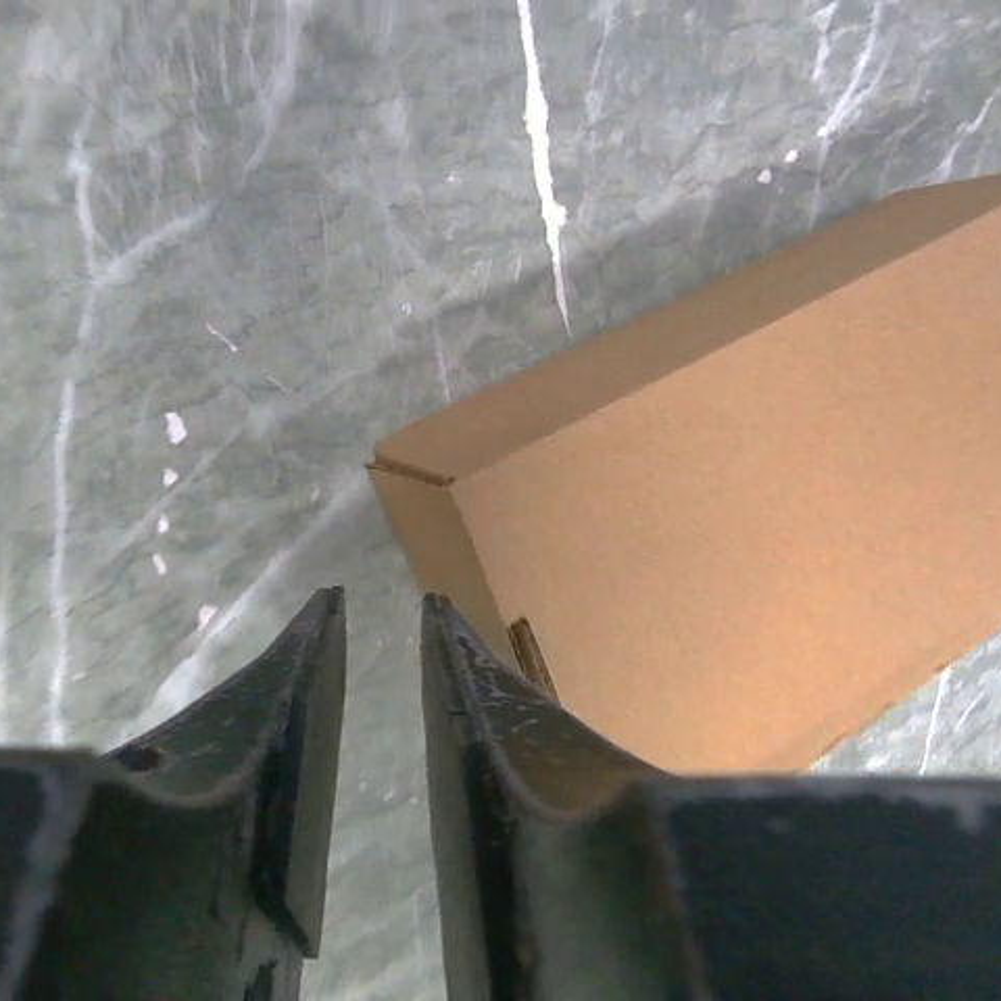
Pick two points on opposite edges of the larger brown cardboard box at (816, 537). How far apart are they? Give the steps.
True size ≈ 11.0 cm
Edges: (699, 290), (893, 699)
Size in the image = √((893 − 699)² + (699 − 290)²) = 453 px
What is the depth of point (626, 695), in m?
0.166
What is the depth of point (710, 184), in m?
0.219
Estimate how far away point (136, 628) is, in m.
0.184
